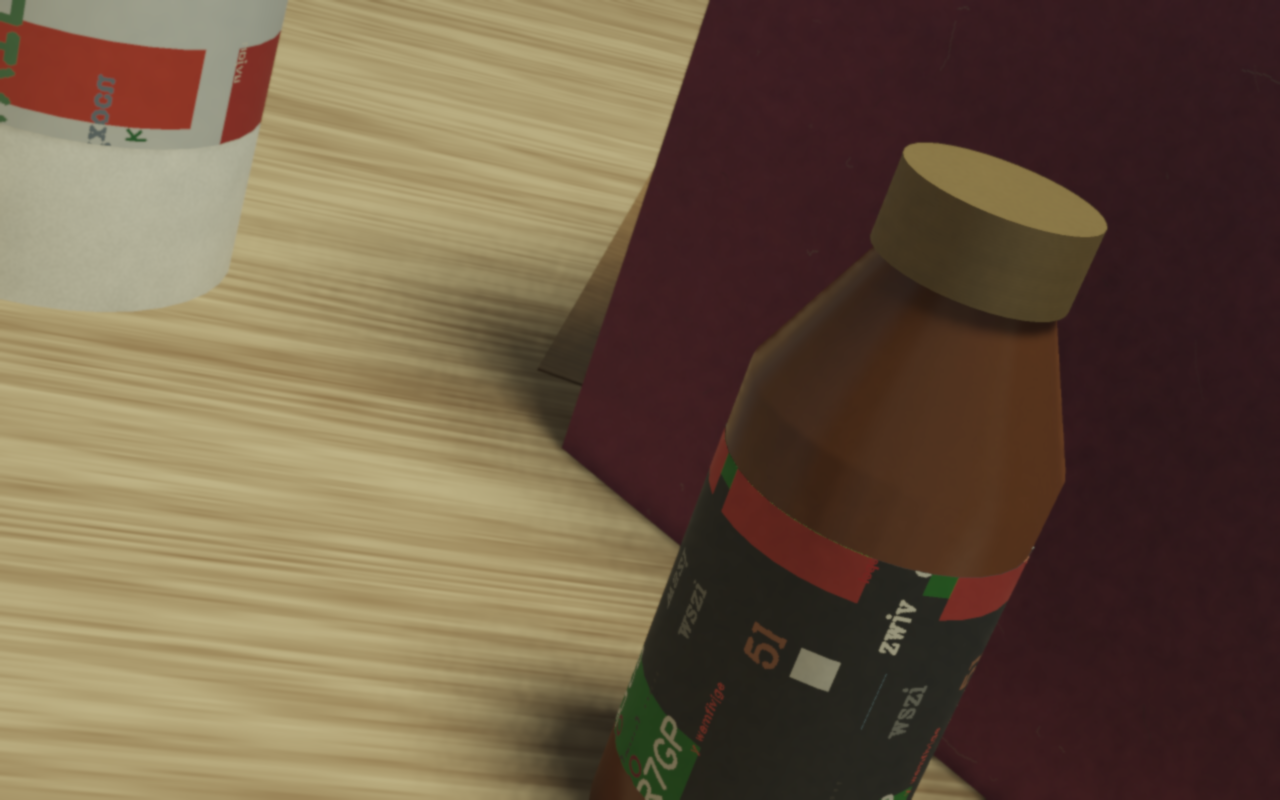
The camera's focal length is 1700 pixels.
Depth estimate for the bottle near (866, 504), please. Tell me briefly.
It's 23.2 cm away.
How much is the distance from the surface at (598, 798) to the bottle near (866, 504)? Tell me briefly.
Straight line: 7.9 cm.
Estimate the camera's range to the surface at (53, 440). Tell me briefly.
Looks like 33.0 cm.
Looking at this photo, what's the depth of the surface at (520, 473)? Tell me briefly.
The camera is 37.4 cm from the surface at (520, 473).
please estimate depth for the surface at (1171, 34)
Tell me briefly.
27.6 cm, roughly.
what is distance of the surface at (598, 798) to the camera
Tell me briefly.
Somewhere near 27.8 cm.
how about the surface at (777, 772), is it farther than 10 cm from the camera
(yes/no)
yes
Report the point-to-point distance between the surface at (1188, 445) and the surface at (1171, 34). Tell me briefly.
About 6.8 cm apart.
